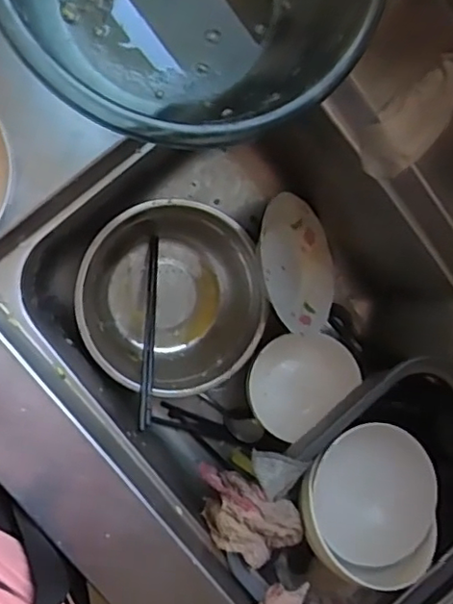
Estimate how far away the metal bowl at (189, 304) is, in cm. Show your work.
Opposite edges: (170, 198), (170, 399)
Physical size ≈ 25.6 cm
Apparent size = 399 - 198 = 201 px
Focal length ≈ 600 px
Distance from the camera = focal length * physical size / apparent size = 600 * 25.6 / 201 = 76.4 cm
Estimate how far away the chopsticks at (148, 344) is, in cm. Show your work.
Opposite edges: (153, 236), (144, 430)
Physical size ≈ 24.0 cm
Apparent size = sqrt((153 - 144)^2 + (430 - 236)^2) = 194 px
Distance from the camera = focal length * physical size / apparent size = 600 * 24.0 / 194 = 74.2 cm
